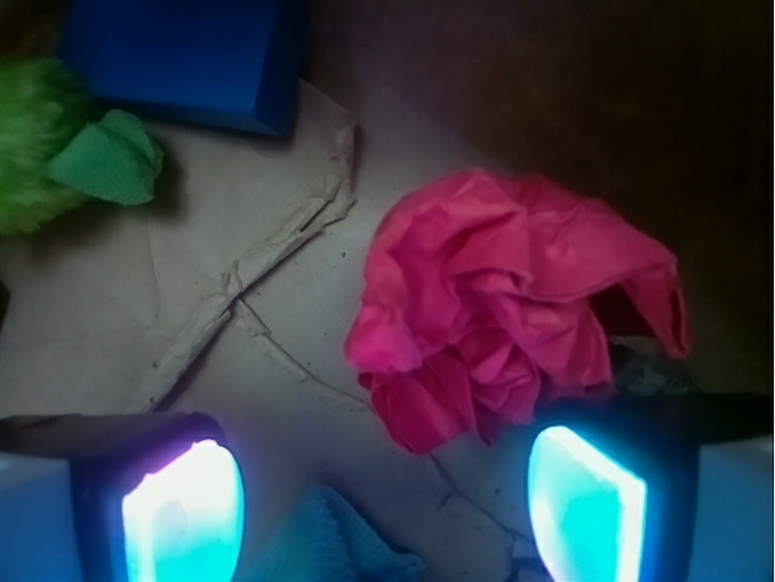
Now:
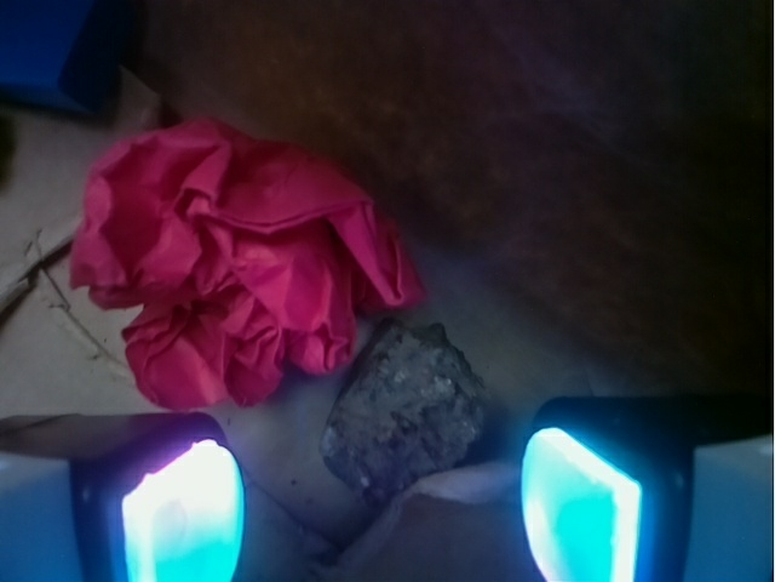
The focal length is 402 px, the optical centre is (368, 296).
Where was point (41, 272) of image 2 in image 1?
[239, 301]
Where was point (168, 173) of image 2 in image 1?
[451, 241]
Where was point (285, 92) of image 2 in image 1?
[485, 94]
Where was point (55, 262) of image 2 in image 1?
[250, 290]
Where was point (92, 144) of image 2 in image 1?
[271, 164]
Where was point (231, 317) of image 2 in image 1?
[483, 365]
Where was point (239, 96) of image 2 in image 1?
[424, 98]
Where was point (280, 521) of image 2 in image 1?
[487, 529]
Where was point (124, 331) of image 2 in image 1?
[361, 375]
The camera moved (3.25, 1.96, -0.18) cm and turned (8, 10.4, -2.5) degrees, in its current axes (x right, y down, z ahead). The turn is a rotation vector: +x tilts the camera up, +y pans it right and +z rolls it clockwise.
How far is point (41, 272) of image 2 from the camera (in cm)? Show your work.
Match in image 1: (239, 301)
Lens distortion: too large to triangulate
Estimated depth ≈ 9.8 cm
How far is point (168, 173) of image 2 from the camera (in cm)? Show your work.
Match in image 1: (451, 241)
Lens distortion: small
Corrected for the turn = (451, 241) rotated by (-8, -10.4, 2.5) degrees = (377, 300)
Shift in x = 377 − 168 = 209 px
Pixels from centre = 377 − 368 = 9 px
Depth = (focal length × move right − pixels from centre × move ahead) / shift = (402 × 3.25 − 9 × (-0.18)) / 209 = (1306.5 − (-1.62)) / 209 = 1308.12 / 209 = 6.3 cm
